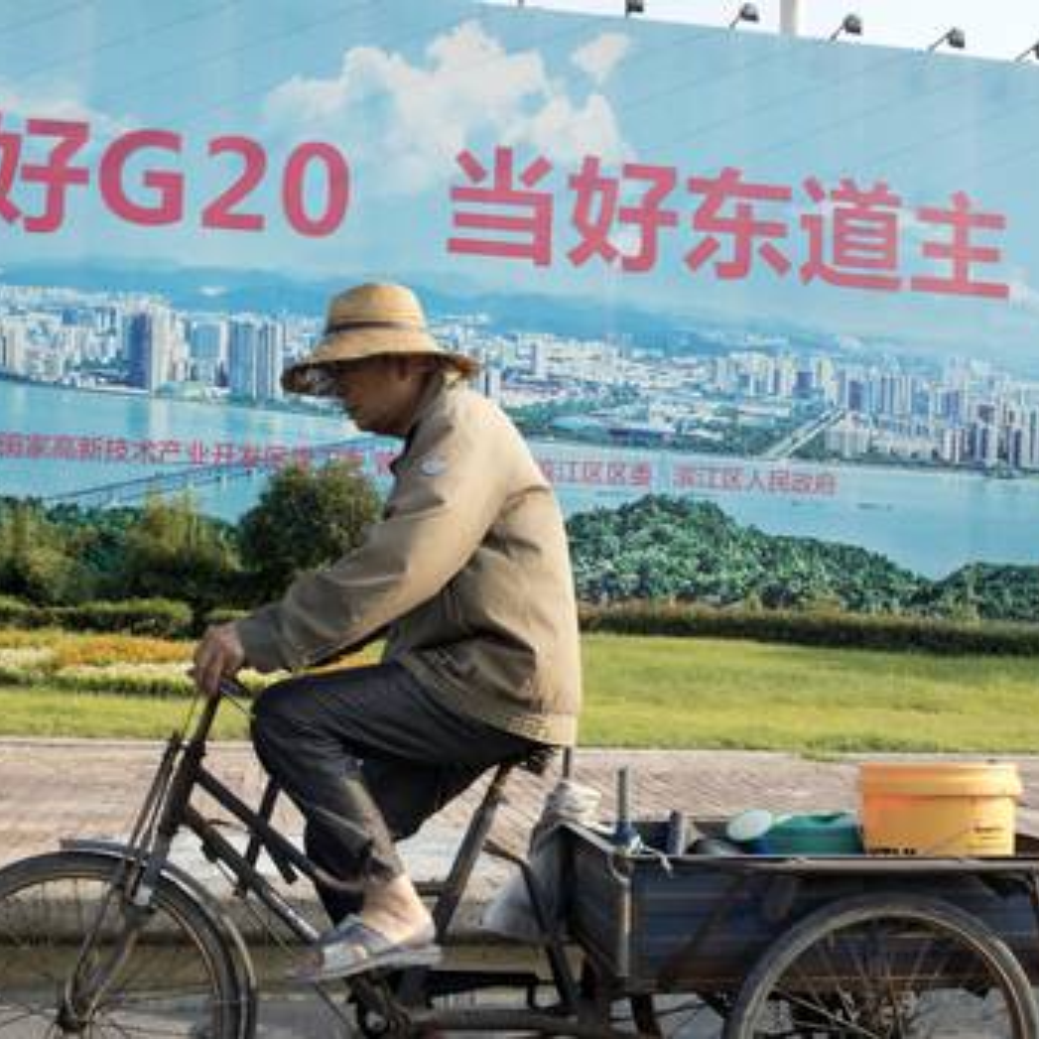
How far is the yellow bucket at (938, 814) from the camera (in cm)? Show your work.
Endpoints: (857, 808), (1019, 808)
Real size: about 34.7 cm
Size in pixels = 1019 - 857 = 162 px
Focal length: about 1670 px
Depth = focal length * real size / size in pixels = 1670 * 34.7 / 162 = 357.7 cm
